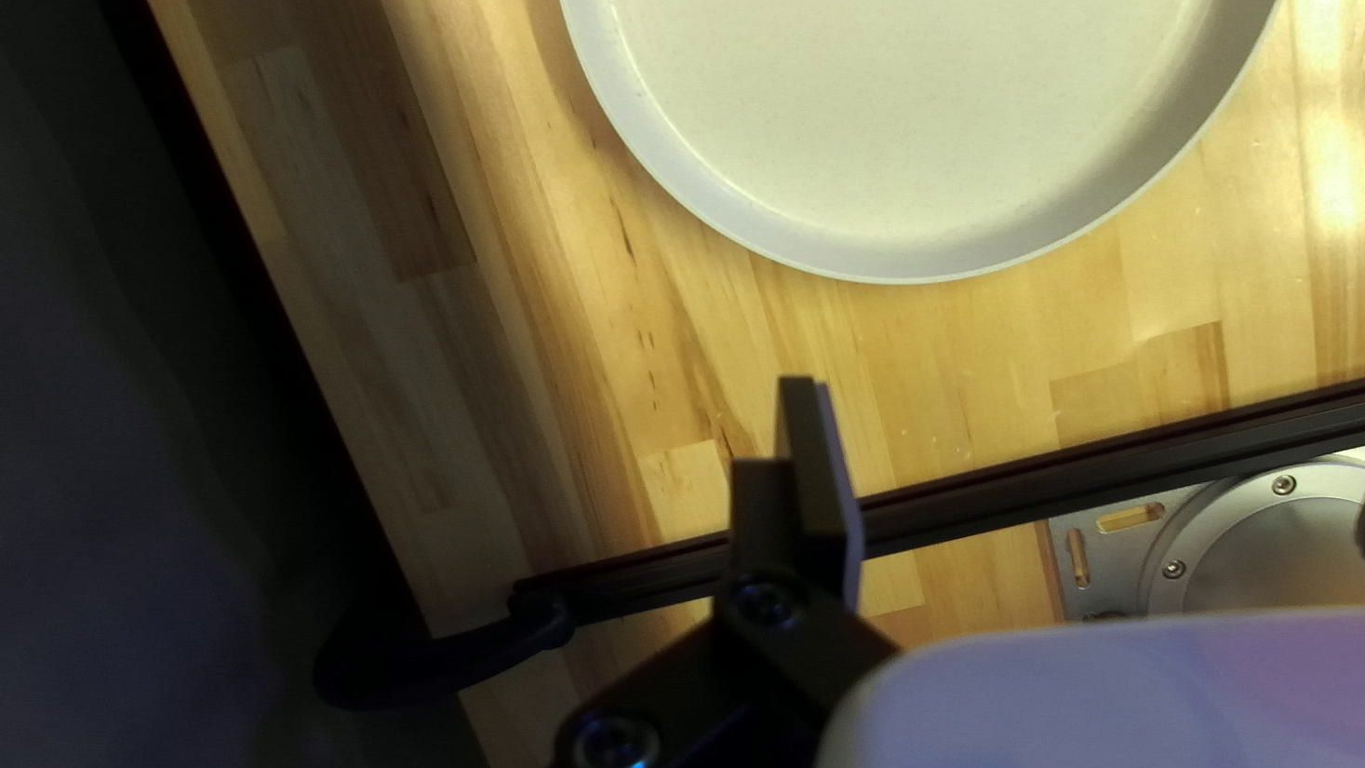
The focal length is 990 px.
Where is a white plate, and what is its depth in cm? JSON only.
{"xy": [907, 74], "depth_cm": 36.2}
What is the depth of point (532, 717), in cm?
47.4
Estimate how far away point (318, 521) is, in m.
0.486
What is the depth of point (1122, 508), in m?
0.422
